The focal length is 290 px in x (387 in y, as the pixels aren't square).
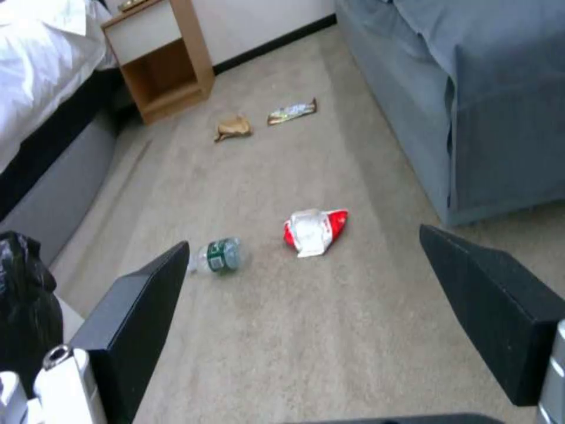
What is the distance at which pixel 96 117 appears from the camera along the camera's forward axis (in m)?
1.472

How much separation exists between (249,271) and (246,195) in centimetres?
26.3

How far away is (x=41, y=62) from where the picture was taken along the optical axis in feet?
3.651

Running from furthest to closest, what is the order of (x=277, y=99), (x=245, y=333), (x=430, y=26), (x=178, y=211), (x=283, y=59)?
(x=283, y=59) → (x=277, y=99) → (x=178, y=211) → (x=245, y=333) → (x=430, y=26)

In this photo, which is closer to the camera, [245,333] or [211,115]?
[245,333]

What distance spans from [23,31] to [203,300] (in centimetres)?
113.1

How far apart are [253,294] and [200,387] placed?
0.590 ft

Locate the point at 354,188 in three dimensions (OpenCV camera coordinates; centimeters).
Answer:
(19.6, -4.2, 79.3)

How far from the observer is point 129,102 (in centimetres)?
198.6

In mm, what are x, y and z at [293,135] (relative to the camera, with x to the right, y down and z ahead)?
(40, -203, 1082)

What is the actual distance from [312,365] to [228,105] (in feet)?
3.963

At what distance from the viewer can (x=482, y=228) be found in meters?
0.581

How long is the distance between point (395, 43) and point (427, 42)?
0.146 m

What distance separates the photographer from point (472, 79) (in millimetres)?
404

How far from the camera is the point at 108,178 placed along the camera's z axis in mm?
1400

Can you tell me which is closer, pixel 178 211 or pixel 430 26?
pixel 430 26

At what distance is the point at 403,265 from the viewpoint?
1.947 ft

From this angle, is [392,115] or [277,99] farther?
[277,99]

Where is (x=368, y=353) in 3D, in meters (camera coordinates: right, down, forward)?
(0.149, 0.189, 0.506)

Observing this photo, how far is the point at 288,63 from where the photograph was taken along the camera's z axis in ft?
5.321

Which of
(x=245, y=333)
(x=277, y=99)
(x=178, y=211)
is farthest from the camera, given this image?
(x=277, y=99)

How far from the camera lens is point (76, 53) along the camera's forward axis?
1.280m

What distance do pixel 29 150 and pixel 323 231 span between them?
1105 millimetres
